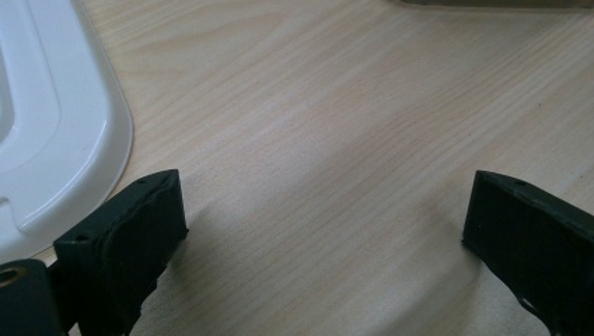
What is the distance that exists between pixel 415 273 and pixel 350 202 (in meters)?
0.030

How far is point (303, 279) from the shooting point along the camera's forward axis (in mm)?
95

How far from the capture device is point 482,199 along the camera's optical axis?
0.254ft

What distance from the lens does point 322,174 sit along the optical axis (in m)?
0.110

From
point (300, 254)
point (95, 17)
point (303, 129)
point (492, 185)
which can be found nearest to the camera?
point (492, 185)

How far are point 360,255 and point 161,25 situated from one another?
0.136 metres

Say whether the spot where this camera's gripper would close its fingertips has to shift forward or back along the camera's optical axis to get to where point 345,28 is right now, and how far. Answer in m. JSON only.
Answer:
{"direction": "forward", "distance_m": 0.028}

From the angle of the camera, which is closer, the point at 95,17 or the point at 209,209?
the point at 209,209

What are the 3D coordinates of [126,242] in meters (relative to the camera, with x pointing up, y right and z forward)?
(-0.016, -0.036, 0.064)

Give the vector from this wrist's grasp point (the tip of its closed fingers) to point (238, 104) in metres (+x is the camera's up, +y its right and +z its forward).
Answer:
(0.033, -0.033, 0.010)

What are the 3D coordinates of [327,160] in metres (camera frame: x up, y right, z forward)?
(0.003, 0.011, 0.112)

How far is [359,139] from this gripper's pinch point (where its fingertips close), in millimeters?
23

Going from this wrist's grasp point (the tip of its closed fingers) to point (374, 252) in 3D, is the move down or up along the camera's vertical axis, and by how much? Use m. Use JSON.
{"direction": "down", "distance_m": 0.020}

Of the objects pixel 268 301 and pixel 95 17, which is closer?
pixel 268 301

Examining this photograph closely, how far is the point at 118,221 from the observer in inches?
2.47

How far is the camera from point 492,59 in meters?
0.133

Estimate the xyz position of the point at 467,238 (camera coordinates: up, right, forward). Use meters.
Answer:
(-0.022, 0.054, 0.096)

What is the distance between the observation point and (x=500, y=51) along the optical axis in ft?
0.443

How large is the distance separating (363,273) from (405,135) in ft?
0.180

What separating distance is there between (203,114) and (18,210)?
0.066 m

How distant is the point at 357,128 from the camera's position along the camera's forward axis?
0.388ft

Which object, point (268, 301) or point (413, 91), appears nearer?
point (268, 301)

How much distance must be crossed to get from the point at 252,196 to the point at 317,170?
0.025m

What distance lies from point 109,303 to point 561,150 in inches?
5.90

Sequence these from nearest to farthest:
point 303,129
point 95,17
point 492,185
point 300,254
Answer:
point 492,185, point 300,254, point 303,129, point 95,17

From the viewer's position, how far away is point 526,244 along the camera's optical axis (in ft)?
0.220

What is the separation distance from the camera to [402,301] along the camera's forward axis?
9.2 cm
